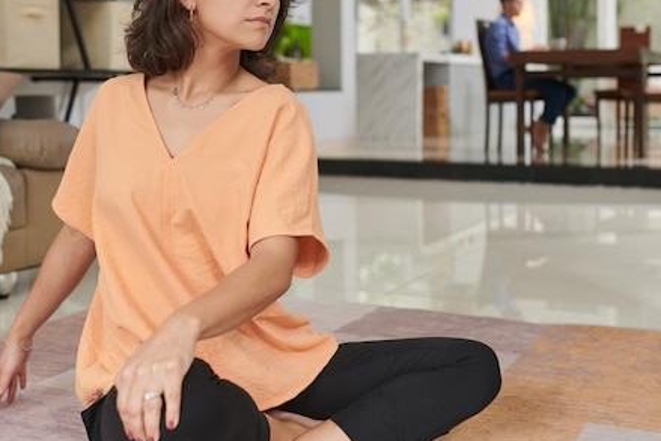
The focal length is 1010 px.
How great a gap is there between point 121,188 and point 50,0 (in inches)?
138

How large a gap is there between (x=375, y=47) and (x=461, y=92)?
10.5 feet

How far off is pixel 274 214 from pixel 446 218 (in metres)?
3.38

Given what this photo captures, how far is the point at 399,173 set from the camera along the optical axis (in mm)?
6556

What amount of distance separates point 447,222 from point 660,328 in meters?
2.04

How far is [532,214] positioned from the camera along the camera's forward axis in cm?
474

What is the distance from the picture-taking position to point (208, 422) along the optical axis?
1.20 meters

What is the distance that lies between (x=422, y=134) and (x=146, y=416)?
28.3 feet

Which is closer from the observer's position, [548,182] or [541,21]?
[548,182]

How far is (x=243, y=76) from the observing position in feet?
4.79

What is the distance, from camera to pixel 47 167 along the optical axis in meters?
2.95

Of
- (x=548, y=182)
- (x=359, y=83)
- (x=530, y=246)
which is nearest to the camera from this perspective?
(x=530, y=246)

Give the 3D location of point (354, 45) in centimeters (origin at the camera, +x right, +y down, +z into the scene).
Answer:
(21, -154, 888)

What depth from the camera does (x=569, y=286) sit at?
3.05 metres

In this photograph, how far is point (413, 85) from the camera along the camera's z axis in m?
9.05

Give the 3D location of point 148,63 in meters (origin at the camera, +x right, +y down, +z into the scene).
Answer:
(-0.26, -0.22, 1.41)

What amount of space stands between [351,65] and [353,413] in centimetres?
753

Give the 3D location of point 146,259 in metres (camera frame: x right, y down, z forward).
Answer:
(-0.25, 0.05, 1.38)

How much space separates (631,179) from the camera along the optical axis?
584 centimetres

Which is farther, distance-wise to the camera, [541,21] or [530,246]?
[541,21]

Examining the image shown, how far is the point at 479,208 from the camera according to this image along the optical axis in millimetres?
4990

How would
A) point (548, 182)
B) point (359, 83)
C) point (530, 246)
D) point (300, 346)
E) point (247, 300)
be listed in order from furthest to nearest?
point (359, 83), point (548, 182), point (530, 246), point (300, 346), point (247, 300)
